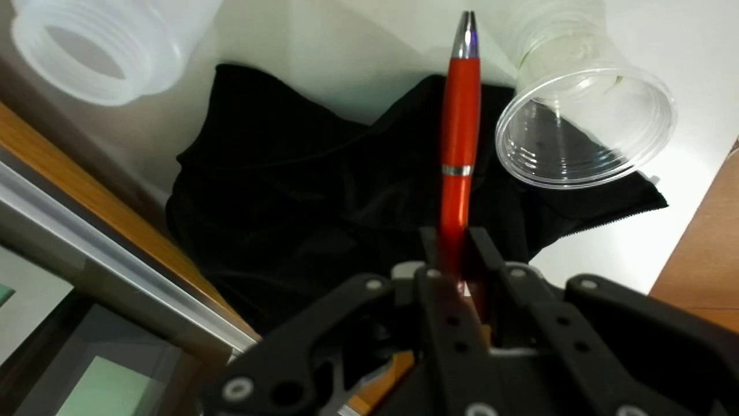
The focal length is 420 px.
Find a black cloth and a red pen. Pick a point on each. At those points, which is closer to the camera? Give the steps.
Black cloth: at (301, 204), depth ≈ 38.1 cm
Red pen: at (460, 114), depth ≈ 14.9 cm
Compare the depths: 14.9 < 38.1
Closer: red pen
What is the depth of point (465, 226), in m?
0.162
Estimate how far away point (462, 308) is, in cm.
10.3
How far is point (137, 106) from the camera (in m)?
0.401
